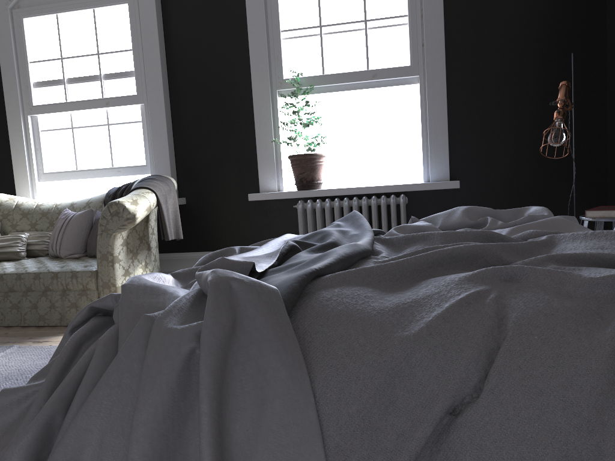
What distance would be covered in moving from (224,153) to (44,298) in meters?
2.24

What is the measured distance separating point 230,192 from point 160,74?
1375 mm

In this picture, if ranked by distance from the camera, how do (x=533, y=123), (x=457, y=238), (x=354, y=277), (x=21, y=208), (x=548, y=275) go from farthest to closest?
(x=21, y=208) > (x=533, y=123) > (x=457, y=238) > (x=354, y=277) > (x=548, y=275)

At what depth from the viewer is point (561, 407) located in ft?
3.50

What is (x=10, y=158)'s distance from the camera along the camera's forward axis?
5.97 metres

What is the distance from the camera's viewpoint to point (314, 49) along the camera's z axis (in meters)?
5.11

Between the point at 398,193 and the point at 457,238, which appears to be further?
the point at 398,193

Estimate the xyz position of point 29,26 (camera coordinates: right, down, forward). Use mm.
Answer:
(-2954, -2277, 5650)

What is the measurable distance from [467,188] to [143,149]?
3.33 meters

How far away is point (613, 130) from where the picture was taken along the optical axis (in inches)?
183

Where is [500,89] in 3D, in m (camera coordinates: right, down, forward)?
(1.78, -1.40, 4.92)

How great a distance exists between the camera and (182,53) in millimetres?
5453

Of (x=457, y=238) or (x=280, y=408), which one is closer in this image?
(x=280, y=408)

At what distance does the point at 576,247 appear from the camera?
172 centimetres

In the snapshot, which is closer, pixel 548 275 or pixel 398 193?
pixel 548 275

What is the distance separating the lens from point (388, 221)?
5252mm

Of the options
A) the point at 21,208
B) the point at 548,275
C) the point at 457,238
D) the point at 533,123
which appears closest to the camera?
the point at 548,275

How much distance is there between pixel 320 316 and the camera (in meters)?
1.31

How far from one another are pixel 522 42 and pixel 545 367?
14.8ft

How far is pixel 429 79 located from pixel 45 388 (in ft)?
14.5

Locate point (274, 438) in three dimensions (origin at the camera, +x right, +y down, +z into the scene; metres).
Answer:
(-0.07, 0.42, 1.13)

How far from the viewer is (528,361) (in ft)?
3.71

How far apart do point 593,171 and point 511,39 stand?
4.63 ft
